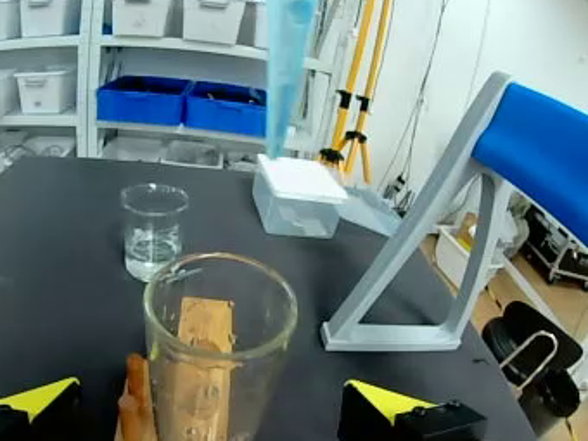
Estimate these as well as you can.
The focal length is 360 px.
the depth at point (492, 82)? Give it in mm. Leave out the unit.
236
Is point (85, 270) less than 500 mm out from the lens? Answer yes or no.
yes
distance camera point (61, 320)
Give it in mm. Leave out the unit.
264
From the camera, how far is point (111, 409)? Give it in mm. Leave out the unit.
211
Point (92, 4) vs point (165, 230), which is nearer the lens?
point (165, 230)
Report the depth value at point (419, 158). Give it in mm. Leave out the unit.
2588
